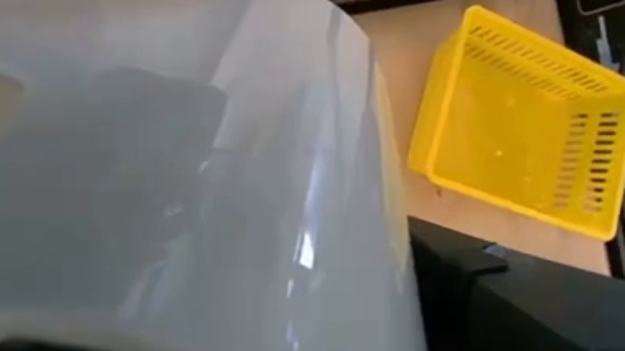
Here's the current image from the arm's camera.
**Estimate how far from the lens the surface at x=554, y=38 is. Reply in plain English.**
Roughly 42.7 centimeters.

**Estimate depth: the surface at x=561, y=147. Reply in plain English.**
It's roughly 41.5 centimeters from the lens.

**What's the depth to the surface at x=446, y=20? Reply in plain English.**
It's about 39.0 centimeters away.

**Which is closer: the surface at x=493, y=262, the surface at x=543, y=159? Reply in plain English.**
The surface at x=493, y=262 is in front.

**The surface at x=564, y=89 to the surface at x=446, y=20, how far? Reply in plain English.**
They're about 10.9 centimeters apart.

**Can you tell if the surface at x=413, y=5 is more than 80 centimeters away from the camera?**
No.

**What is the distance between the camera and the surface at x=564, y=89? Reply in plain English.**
Depth: 40.3 centimeters.

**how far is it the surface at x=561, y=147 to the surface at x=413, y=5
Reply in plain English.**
~16.4 centimeters

